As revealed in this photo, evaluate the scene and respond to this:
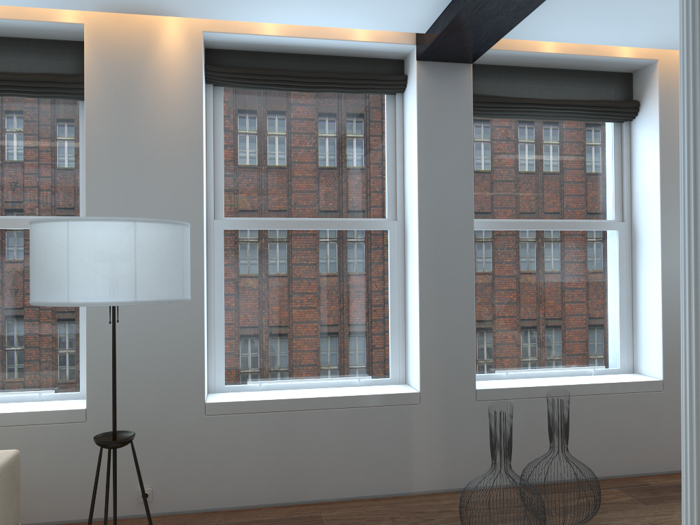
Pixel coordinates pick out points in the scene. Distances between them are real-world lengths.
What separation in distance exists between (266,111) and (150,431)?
224 cm

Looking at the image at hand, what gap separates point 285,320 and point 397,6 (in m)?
2.13

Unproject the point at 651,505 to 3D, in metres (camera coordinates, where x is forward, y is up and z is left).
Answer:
(3.80, -1.52, -1.89)

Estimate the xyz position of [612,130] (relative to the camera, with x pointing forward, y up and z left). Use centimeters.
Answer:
(474, 104, -206)

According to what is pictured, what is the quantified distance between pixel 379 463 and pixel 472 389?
2.58 ft

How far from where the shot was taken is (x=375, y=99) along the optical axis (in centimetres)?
439

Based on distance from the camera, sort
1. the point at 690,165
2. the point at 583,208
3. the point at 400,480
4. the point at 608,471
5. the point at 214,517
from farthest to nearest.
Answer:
the point at 583,208 > the point at 608,471 > the point at 400,480 > the point at 214,517 > the point at 690,165

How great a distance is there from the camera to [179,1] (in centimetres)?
336

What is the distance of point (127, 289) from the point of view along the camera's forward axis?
2537 millimetres

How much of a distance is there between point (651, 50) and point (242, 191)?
10.2 feet

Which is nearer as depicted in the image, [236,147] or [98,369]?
[98,369]

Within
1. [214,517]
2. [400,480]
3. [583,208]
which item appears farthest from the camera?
[583,208]

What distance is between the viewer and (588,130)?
4.70 m

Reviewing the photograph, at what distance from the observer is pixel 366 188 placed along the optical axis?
4.37m

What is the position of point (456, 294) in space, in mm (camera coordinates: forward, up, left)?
(4095, -219, -723)

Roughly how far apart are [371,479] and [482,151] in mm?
2477

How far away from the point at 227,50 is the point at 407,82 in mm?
1252

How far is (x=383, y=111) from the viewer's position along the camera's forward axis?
4397 mm

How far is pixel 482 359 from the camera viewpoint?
448 cm

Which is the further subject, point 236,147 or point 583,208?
point 583,208

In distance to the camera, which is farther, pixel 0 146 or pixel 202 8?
pixel 0 146

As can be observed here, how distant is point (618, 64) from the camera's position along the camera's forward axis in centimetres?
449

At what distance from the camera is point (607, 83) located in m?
4.64
